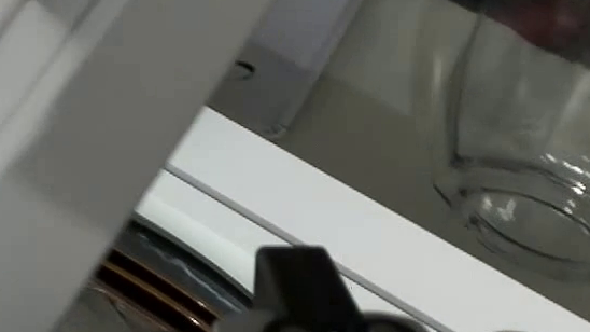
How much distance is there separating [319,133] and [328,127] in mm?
12

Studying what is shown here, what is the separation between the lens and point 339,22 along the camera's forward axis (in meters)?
0.817

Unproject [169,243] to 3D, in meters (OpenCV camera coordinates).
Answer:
(-0.076, 0.047, 0.474)

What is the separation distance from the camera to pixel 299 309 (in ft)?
0.452

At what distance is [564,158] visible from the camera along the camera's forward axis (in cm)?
72.7

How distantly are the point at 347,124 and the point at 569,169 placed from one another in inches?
8.39

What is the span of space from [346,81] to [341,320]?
721 millimetres

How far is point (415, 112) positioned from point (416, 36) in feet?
0.276

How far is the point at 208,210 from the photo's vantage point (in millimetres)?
467

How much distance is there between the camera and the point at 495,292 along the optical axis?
46.4cm

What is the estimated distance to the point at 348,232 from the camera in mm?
468

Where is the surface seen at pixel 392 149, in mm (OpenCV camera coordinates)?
(94, -16, 828)

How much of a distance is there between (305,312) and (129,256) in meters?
0.347

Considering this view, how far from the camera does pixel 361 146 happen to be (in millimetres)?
830

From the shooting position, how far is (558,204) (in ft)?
2.326

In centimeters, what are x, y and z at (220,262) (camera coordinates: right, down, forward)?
(-4.4, 5.7, 46.2)

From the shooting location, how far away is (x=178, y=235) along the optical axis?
467 mm

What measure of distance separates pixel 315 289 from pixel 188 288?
327 mm
